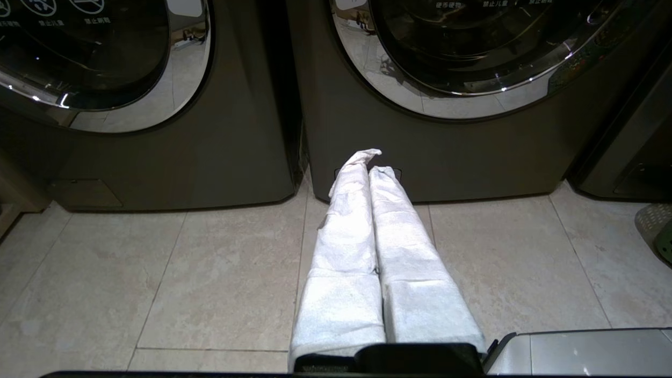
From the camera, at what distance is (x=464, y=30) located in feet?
1.943

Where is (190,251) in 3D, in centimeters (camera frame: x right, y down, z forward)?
(-34.8, 14.9, 83.8)

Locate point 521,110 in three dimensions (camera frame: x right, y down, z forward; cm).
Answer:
(37.1, -15.6, 69.9)

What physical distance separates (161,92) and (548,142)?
2.616ft

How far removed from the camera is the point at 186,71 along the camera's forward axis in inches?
23.62

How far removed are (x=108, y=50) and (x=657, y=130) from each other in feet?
3.528

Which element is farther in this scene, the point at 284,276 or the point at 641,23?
the point at 284,276

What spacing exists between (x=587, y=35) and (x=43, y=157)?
1.083 m

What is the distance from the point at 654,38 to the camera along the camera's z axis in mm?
610

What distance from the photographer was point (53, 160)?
2.447 feet

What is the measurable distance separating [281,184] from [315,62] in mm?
342

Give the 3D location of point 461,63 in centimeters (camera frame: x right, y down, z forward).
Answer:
(22.9, -23.1, 64.2)

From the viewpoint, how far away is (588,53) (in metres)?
0.617

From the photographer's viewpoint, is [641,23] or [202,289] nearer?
[641,23]

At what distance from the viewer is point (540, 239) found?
0.844 meters

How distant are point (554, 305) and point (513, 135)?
1.228 ft

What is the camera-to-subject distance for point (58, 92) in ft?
2.056

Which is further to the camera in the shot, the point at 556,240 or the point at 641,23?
the point at 556,240

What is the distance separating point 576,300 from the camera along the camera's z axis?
745mm

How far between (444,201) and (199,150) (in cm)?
61.1

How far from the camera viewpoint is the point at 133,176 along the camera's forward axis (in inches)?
31.04
